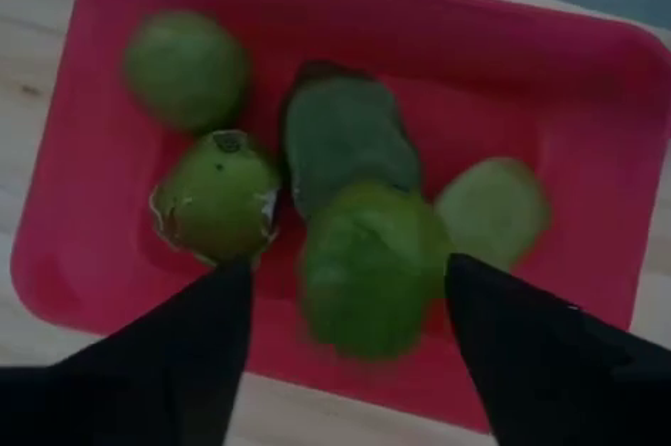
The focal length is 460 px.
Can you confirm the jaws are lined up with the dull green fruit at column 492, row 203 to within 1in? no
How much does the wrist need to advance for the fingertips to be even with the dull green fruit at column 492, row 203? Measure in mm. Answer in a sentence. The remaining forward travel before the fingers are even with the dull green fruit at column 492, row 203 is 51mm.
